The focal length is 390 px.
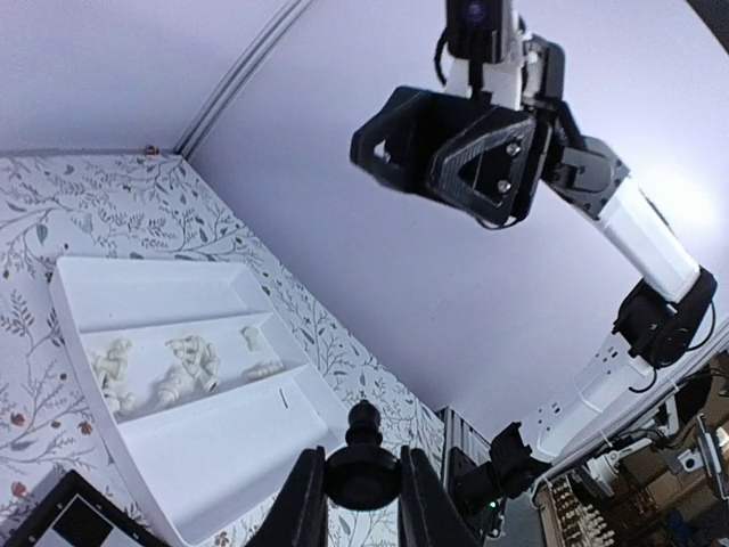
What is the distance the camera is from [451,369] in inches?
27.44

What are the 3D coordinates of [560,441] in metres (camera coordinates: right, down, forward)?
(0.261, 0.226, 0.427)

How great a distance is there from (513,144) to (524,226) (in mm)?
472

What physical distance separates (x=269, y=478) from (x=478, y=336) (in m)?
0.463

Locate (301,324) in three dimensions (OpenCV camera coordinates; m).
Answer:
(-0.089, 0.084, 0.572)

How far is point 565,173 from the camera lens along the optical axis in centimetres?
26.8

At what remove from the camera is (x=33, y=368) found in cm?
22.2

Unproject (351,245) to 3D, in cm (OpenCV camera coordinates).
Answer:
(-1.7, -4.0, 68.4)

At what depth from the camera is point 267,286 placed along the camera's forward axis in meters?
0.577

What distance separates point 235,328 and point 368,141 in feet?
1.074

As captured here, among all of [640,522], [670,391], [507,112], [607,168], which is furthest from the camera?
[640,522]

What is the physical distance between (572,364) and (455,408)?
0.244 m

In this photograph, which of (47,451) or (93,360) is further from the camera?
(93,360)

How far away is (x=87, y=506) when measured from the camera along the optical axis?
0.579 feet

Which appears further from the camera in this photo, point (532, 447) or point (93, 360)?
point (532, 447)

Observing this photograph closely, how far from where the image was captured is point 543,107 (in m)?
0.259

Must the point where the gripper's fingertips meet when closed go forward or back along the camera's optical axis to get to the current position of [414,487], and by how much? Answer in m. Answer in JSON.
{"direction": "back", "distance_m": 0.021}

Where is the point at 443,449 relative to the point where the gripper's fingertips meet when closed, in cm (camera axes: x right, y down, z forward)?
(13.8, 25.2, 50.0)

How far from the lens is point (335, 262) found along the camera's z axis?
0.697m

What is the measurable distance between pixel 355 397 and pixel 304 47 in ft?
1.962

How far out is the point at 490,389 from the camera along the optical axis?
690mm

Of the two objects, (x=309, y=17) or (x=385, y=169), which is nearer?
(x=385, y=169)

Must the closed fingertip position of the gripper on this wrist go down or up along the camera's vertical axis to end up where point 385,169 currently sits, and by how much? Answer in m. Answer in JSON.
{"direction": "up", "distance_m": 0.105}

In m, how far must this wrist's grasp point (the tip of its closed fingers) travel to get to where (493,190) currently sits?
0.155

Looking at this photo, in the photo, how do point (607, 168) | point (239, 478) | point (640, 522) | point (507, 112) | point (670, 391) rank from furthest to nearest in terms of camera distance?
point (640, 522) > point (670, 391) > point (239, 478) > point (607, 168) > point (507, 112)

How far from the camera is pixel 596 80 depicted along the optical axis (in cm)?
51.5

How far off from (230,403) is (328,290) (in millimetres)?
371
